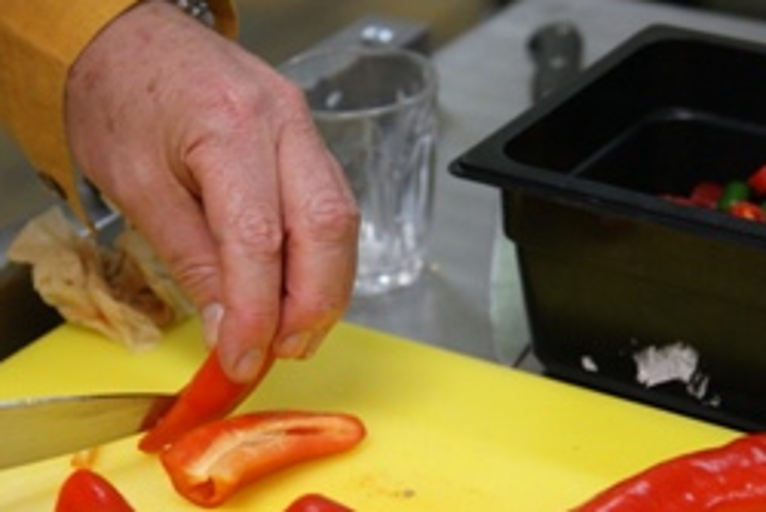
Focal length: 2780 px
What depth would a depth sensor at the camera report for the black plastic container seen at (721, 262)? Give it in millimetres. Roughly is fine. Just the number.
993
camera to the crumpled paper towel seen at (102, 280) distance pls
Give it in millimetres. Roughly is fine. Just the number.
1092
